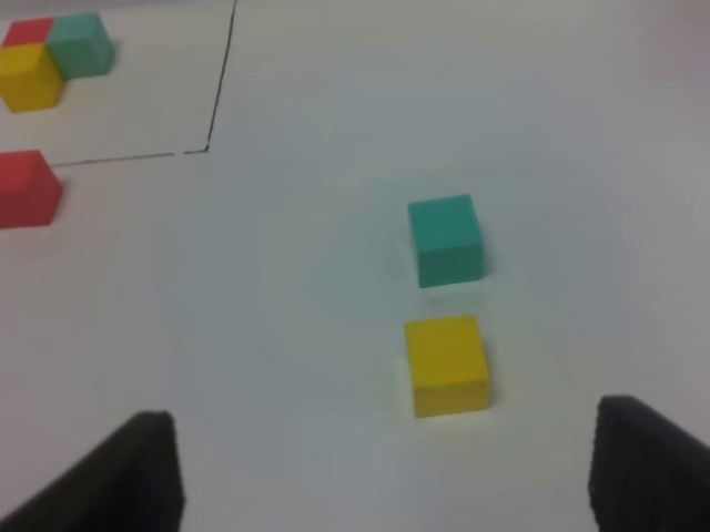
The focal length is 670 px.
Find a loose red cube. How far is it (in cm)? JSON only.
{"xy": [28, 188], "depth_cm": 44.1}
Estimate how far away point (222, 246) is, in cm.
44.1
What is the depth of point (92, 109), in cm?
53.0
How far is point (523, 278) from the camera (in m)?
0.403
